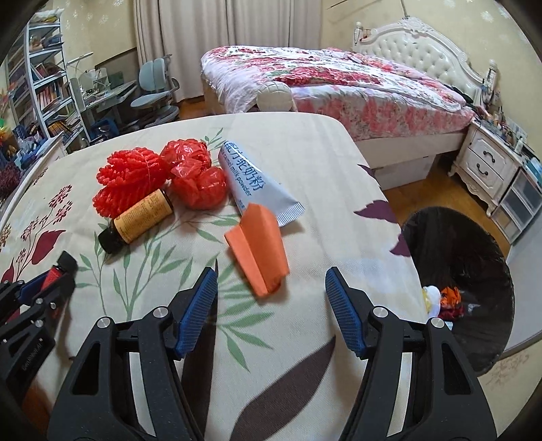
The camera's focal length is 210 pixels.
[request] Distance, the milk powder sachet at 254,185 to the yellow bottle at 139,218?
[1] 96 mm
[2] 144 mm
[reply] [1] 96 mm
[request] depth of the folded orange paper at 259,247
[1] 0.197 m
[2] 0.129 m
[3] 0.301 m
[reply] [2] 0.129 m
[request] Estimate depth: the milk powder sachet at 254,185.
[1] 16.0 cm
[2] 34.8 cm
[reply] [1] 16.0 cm
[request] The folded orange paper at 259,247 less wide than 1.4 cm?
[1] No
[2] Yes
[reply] [1] No
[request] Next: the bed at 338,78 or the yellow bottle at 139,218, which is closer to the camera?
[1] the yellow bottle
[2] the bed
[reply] [1] the yellow bottle
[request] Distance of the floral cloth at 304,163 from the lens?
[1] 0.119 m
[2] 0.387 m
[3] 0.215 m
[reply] [3] 0.215 m
